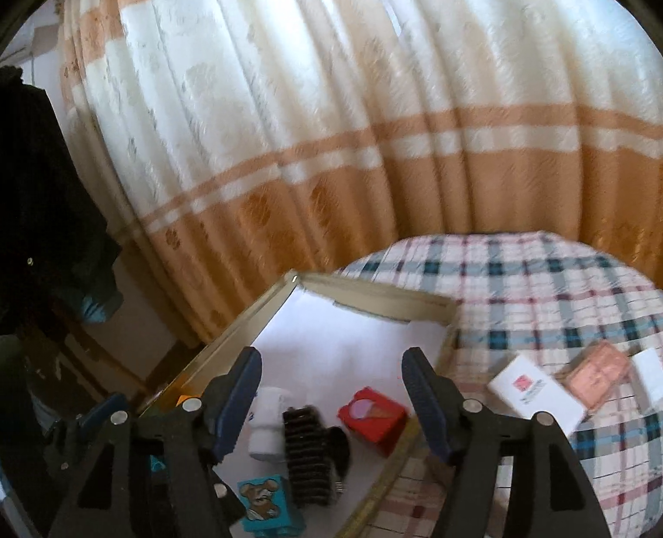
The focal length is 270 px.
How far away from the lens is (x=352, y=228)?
54.2 centimetres

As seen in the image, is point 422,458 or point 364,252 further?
point 364,252

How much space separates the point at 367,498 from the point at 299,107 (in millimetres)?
534

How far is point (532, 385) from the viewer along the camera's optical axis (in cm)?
13.6

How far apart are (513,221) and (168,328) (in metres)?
1.441

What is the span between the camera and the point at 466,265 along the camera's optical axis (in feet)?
0.985

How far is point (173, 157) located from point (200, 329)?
29.75 inches

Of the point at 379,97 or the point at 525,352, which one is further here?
the point at 379,97

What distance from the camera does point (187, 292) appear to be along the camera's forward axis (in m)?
0.879

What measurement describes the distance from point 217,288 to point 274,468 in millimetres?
787

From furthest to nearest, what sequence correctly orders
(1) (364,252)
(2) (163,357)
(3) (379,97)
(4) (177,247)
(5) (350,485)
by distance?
(2) (163,357)
(4) (177,247)
(1) (364,252)
(3) (379,97)
(5) (350,485)

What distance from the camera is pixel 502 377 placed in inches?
6.02

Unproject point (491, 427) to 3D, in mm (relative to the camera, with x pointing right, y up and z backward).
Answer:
(48, -46, -58)

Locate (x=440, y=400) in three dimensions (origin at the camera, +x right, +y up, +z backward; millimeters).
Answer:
(36, -43, -75)

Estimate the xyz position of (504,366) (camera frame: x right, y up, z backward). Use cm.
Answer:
(14.8, -8.1, -18.3)

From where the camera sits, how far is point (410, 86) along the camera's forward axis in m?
0.308

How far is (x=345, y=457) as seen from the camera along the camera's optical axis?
149 mm

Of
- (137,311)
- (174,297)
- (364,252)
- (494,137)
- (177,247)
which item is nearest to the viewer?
(494,137)

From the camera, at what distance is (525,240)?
0.947 ft

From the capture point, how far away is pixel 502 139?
0.285m

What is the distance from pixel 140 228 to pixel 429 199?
93.8cm

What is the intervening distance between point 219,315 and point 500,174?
37.15 inches

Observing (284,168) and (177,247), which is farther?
(177,247)
